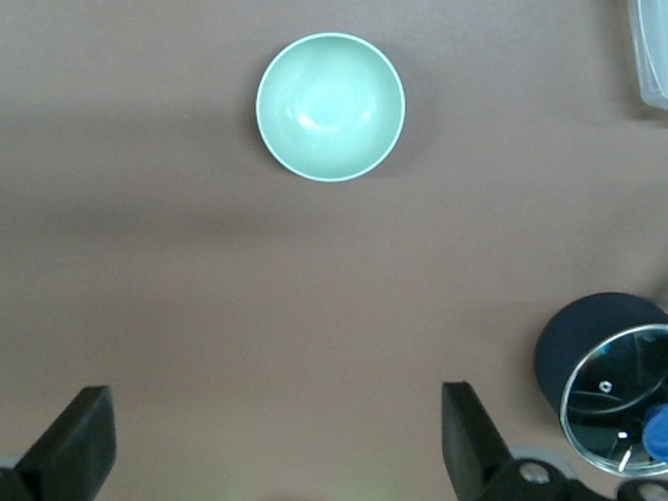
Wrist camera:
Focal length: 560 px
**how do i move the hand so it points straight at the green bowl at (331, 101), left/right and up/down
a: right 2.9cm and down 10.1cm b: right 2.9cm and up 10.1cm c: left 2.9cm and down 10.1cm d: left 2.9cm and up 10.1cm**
b

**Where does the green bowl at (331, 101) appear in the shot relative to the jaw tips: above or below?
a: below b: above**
b

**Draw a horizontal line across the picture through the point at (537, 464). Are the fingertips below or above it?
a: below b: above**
b

